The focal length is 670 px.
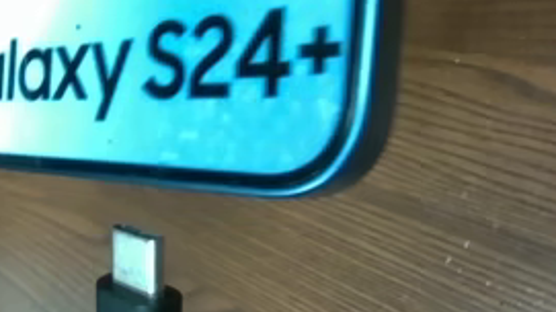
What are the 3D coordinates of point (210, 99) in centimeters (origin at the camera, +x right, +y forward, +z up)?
(-0.8, 7.3, 0.6)

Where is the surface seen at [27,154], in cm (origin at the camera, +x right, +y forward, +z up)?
(-3.5, 8.8, 0.0)

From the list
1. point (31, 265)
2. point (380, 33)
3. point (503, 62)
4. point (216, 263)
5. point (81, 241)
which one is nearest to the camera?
point (380, 33)

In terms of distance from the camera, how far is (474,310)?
0.312 meters

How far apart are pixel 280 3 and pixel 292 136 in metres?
0.014

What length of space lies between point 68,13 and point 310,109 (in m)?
0.039

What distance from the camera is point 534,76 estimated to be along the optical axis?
0.321m

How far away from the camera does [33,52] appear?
89 mm

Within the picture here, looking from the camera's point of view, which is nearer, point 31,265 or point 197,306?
point 197,306

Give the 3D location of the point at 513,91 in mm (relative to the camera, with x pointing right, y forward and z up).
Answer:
(103, 325, 28)

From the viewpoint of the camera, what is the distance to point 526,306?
301 millimetres

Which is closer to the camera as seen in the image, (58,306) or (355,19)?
(355,19)

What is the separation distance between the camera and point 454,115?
33.9 centimetres

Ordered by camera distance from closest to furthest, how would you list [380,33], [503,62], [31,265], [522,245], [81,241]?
1. [380,33]
2. [522,245]
3. [503,62]
4. [81,241]
5. [31,265]

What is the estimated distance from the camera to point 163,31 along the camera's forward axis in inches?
3.05

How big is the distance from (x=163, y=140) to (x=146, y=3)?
0.055 ft

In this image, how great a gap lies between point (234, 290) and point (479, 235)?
14.3 centimetres

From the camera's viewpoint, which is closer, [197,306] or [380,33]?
[380,33]

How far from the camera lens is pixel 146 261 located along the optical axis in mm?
81

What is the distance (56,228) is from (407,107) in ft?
0.989

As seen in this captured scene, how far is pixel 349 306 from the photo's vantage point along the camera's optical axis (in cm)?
34.8

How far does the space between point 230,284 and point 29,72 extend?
320mm

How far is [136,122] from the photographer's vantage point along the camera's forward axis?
7.9cm
